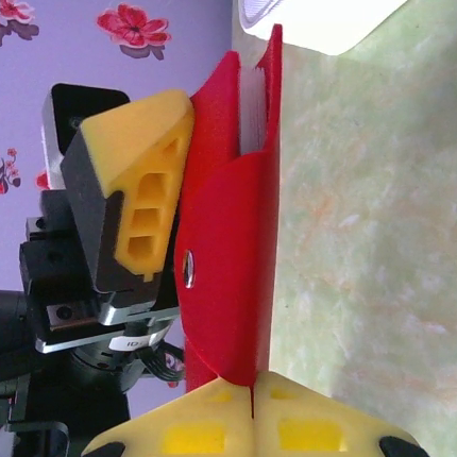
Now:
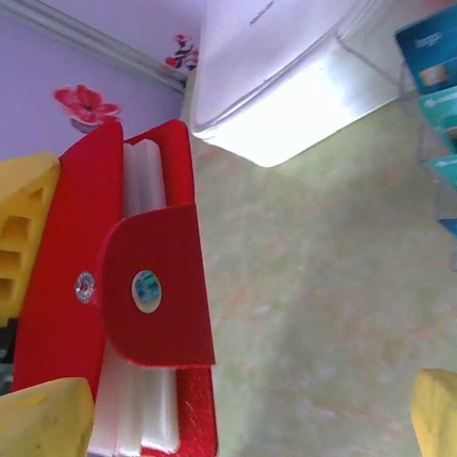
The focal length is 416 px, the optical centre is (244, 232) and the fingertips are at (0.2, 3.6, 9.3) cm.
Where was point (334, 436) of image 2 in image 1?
[446, 352]
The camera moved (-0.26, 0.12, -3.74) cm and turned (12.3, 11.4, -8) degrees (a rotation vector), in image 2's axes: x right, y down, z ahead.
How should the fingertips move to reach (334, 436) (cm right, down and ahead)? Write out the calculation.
Match in image 1: (446, 352)
Lens distortion: small
With the camera's turn undone = (446, 352) rotated by (-12.3, -11.4, 8) degrees = (341, 467)
Disparity in y = 467 - 436 = 31 px
Pixels from centre = 467 - 232 = 235 px
Depth = (focal length * move down - pixels from centre * move ahead) / disparity = (416 * 0.12 - 235 * (-3.74)) / 31 = (49.92 - (-878.9)) / 31 = 928.82 / 31 = 30.0 cm
Right of the camera ~ 6.6 cm
Down from the camera ~ 14.9 cm
From the fingertips = (right, down, depth) - fingertips = (6.6, 14.9, 30.0) - (0.2, 3.6, 9.3) = (6.4, 11.3, 20.7) cm
If I closed now, would that point be between the fingertips? no
